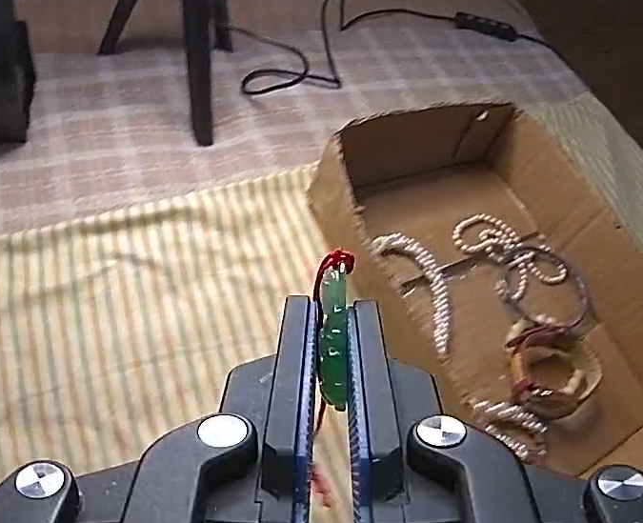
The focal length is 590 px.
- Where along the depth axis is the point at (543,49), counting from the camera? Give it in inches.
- The camera sees the point at (543,49) at a depth of 23.4 inches.
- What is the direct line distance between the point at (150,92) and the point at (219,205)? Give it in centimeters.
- The estimated distance from the point at (219,205) to the point at (150,92) is 12.4 centimeters.
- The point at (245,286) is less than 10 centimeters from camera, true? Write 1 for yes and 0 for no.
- 0
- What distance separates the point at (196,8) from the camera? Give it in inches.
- The range from the camera to the point at (196,8) is 14.0 inches.
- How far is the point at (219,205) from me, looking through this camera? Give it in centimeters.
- Relative to the camera, the point at (219,205) sits at a depth of 36.8 centimeters.
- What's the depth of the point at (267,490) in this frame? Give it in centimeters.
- The point at (267,490) lies at roughly 7.8 centimeters from the camera.
